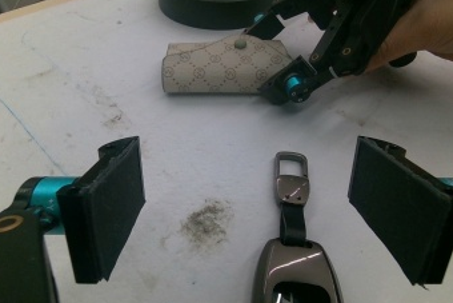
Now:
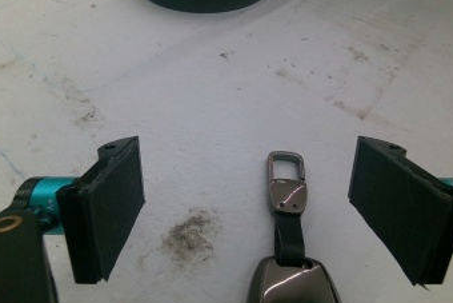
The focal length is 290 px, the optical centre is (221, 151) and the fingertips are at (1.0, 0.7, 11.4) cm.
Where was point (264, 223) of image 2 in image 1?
[271, 213]
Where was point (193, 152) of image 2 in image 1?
[209, 151]
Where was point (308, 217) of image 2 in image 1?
[310, 209]
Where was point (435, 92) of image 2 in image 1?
[431, 103]
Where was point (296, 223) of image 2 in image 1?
[299, 212]
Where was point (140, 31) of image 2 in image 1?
[161, 45]
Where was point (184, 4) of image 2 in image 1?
[200, 22]
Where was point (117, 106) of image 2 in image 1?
[141, 110]
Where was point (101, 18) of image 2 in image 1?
[127, 33]
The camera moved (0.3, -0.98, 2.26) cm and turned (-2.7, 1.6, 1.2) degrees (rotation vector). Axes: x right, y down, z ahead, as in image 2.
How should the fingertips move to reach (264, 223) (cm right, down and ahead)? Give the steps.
Match in image 1: (271, 213)
Lens distortion: small
With the camera's turn undone = (271, 213) rotated by (2.7, -1.6, -1.2) degrees = (263, 198)
Disparity in y = 198 - 223 = -25 px
Pixels from centre = 198 - 151 = 47 px
Depth = (focal length · move down - pixels from centre · move ahead) / disparity = (290 · (-0.98) - 47 · 2.26) / (-25) = (-284.2 - 106.22) / (-25) = -390.42 / (-25) = 15.6 cm
Right of the camera = (x - centre x) · depth / focal length = (264 - 221) · 15.6 / 290 = 2.3 cm
Down from the camera = (y - centre y) · depth / focal length = (223 - 151) · 15.6 / 290 = 3.9 cm
From the fingertips = (right, down, depth) - fingertips = (2.3, 3.9, 15.6) - (1.0, 0.7, 11.4) = (1.3, 3.2, 4.2) cm
If I closed now, would that point be between the fingertips? no
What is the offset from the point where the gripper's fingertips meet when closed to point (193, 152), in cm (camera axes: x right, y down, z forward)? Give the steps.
Match in image 1: (209, 151)
Lens distortion: small
With the camera's turn undone = (209, 151) rotated by (2.7, -1.6, -1.2) degrees = (201, 138)
Disparity in y = 138 - 152 = -14 px
Pixels from centre = 138 - 151 = -13 px
Depth = (focal length · move down - pixels from centre · move ahead) / disparity = (290 · (-0.98) - (-13) · 2.26) / (-14) = (-284.2 - (-29.38)) / (-14) = -254.82 / (-14) = 18.2 cm
Right of the camera = (x - centre x) · depth / focal length = (193 - 221) · 18.2 / 290 = -1.8 cm
Down from the camera = (y - centre y) · depth / focal length = (152 - 151) · 18.2 / 290 = 0.1 cm
From the fingertips = (right, down, depth) - fingertips = (-1.8, 0.1, 18.2) - (1.0, 0.7, 11.4) = (-2.8, -0.6, 6.8) cm
If I closed now, would that point be between the fingertips? no
